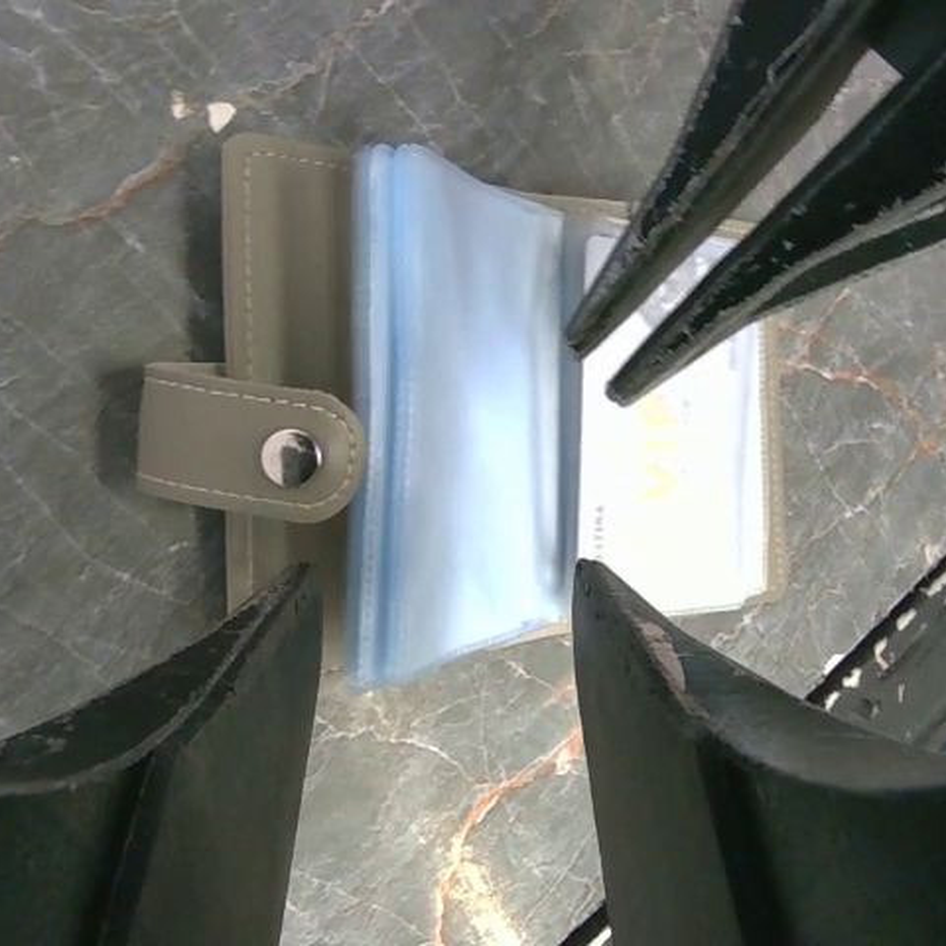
<question>Please estimate how far the card holder near (235, 414) lies ahead of the gripper tips along its pointing axis.</question>
<answer>1.3 cm</answer>
<question>Could you work out how far sideways the hand has to go to line up with the card holder near (235, 414)?
[A] 3.3 cm to the right
[B] 3.3 cm to the left</question>
<answer>[B]</answer>
